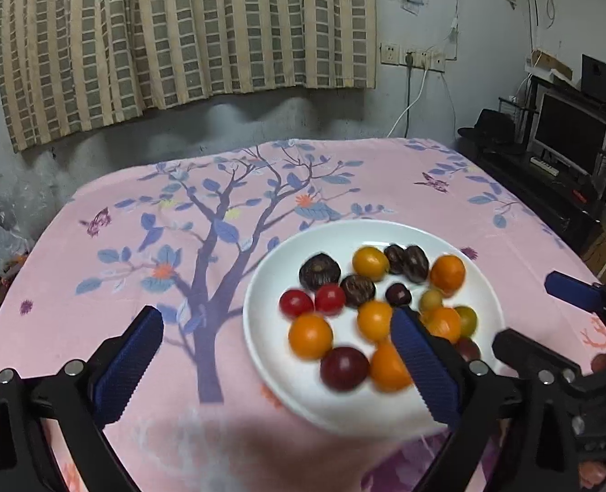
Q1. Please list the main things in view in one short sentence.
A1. In view are a white plate of assorted round produce, a pink patterned cloth, black gripper parts, a curtain, wall sockets and a monitor.

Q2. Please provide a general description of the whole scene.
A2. A white plate holding orange, red and dark brown round items rests on a pink cloth decorated with a tree and leaves. Black gripper parts with dark blue pads extend into the foreground. Behind the covered surface are a patterned curtain, a pale wall with electrical sockets and a dark monitor on a desk.

Q3. How long would a straight line from the red tomato seen at <295, 302> to the orange seen at <447, 274> be? Use inches. Round it. Write numbers in words.
A3. Six inches

Q4. From this vantage point, how far off is the spot at pixel <486, 263>? Use inches. Round it. Write numbers in words.
A4. Thirteen inches

Q5. how far between the spot at pixel <323, 451> and the white plate seen at <271, 369>
Use inches. Round it. Write numbers in words.
A5. Three inches

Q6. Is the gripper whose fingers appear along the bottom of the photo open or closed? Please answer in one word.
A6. Open

Q7. checking depth order, the white plate seen at <271, 369> or the spot at pixel <447, 110> nearer the camera?
A7. The white plate seen at <271, 369>

